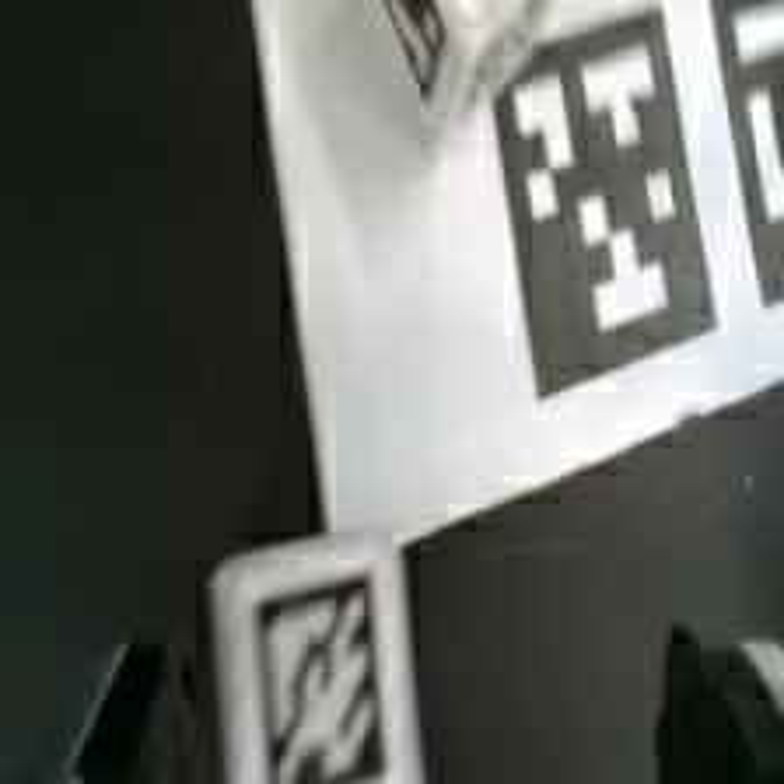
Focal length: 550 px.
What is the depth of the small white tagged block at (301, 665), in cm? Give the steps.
Actual span ≈ 3.1 cm
Endpoints: (217, 672), (409, 657)
Span in the image = √((409 − 217)² + (672 − 657)²) = 193 px
Distance = focal length × actual span / span in the image = 550 × 3.1 / 193 = 8.8 cm
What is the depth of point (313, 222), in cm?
12.4
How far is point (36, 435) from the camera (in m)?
0.113
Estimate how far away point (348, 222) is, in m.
0.125
